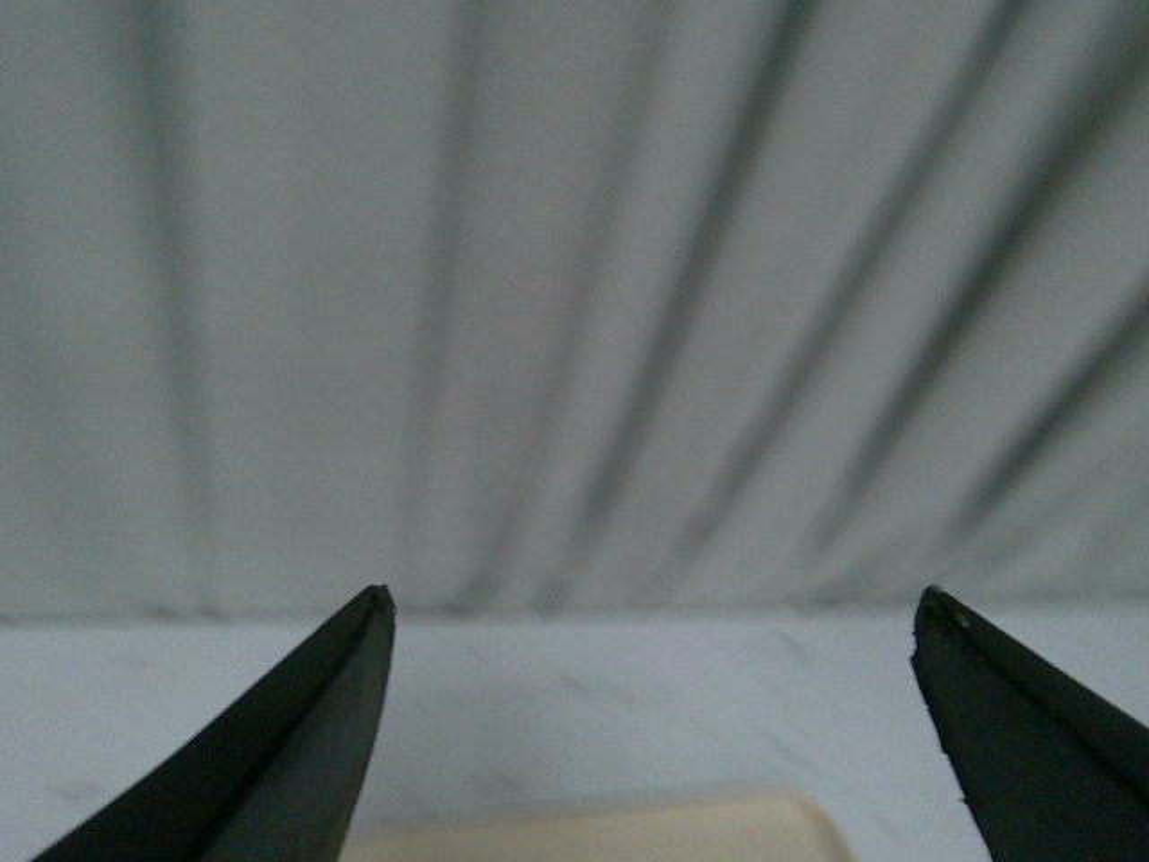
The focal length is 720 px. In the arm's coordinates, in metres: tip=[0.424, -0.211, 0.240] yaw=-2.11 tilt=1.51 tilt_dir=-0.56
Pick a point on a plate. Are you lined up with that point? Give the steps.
Plate: at (719, 832)
Spot straight below the gripper: below the image
Error right in the image: about 0.162 m
Error up in the image: about 0.141 m
Image right, in the arm's axes = (cos(yaw), sin(yaw)) = (cos(-2.11), sin(-2.11)) = (-0.513, -0.858)
Image up, in the arm's axes = (-sin(yaw), cos(yaw)) = (0.858, -0.513)
Move = error right * image right + error up * image up = 0.162 * (-0.513, -0.858) + 0.141 * (0.858, -0.513) = (0.038, -0.211) m
Goal = tip + move = (0.424, -0.211) + (0.038, -0.211) = (0.462, -0.422) m
Length of the move = sqrt(0.038^2 + (-0.211)^2) = 0.214 m
Lined up (within 0.02 m)? 0.214 >= 0.02, so no
